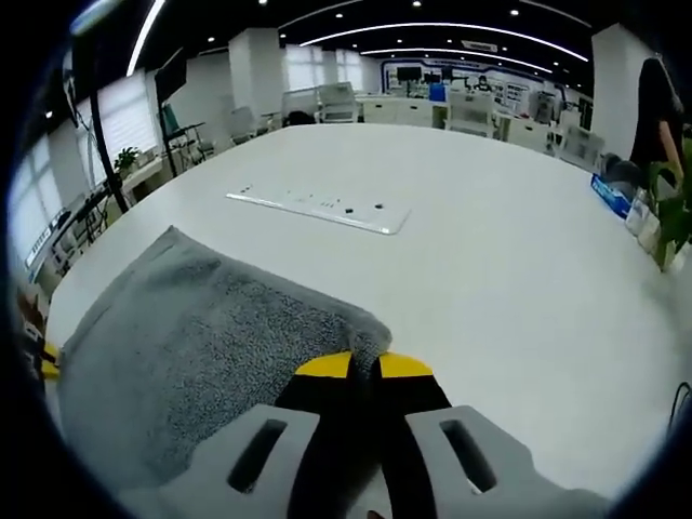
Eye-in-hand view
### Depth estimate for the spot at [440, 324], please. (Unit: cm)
about 14.0 centimetres

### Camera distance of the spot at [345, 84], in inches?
about 84.3 inches

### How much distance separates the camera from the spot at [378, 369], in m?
about 0.092 metres

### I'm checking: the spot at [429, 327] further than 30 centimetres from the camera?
no

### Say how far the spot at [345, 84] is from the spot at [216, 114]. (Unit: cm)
about 302.6 centimetres

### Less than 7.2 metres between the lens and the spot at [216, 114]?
yes

